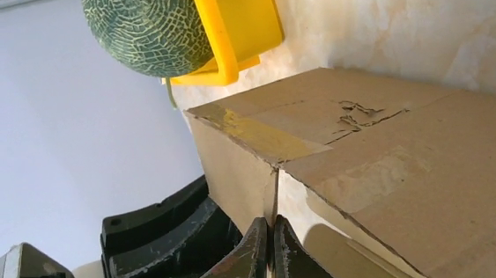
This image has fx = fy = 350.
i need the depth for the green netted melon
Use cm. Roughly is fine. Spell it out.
Twenty-five centimetres

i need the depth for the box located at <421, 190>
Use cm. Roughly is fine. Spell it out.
Eleven centimetres

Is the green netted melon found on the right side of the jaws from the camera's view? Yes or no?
No

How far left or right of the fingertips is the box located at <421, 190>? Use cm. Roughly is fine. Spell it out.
Right by five centimetres

